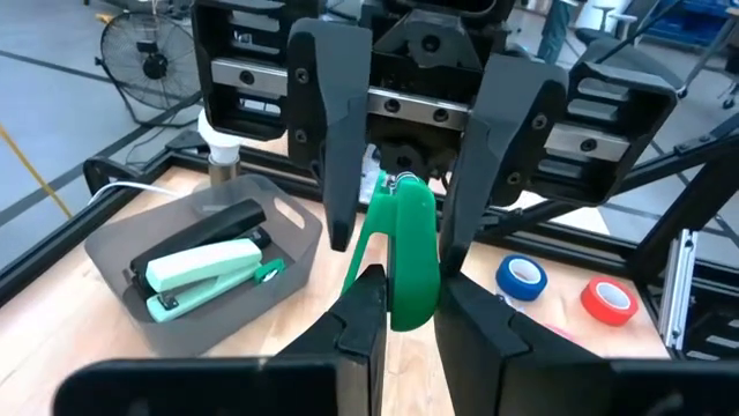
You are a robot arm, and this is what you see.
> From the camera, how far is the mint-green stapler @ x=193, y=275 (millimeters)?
365 millimeters
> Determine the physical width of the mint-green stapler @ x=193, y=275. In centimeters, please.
6 centimeters
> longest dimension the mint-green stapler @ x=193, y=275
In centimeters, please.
11 centimeters
